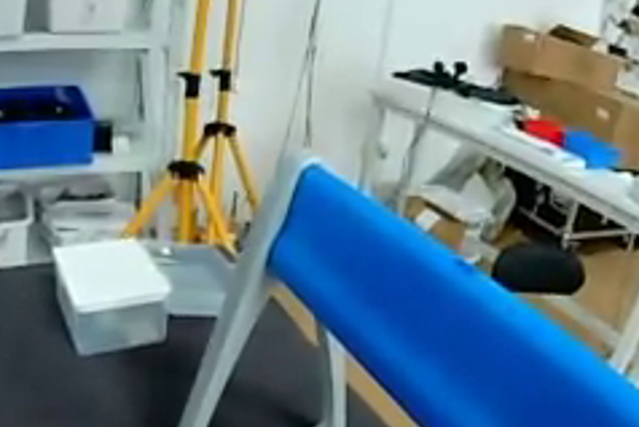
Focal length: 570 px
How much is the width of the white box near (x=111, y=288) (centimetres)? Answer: Roughly 11.2 centimetres.
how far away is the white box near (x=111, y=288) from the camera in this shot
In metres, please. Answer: Roughly 0.576 metres.
